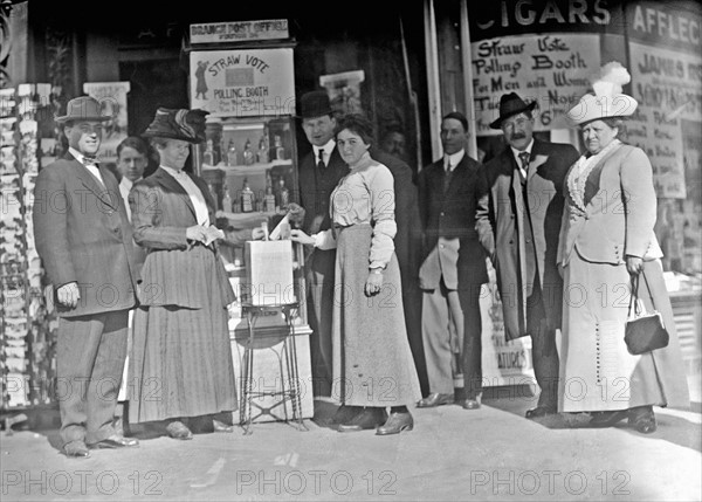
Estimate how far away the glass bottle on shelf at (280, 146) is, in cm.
468.0
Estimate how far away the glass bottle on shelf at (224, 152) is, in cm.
466.8
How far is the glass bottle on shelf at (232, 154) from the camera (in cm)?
466.4
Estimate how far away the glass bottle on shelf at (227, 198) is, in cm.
465.2
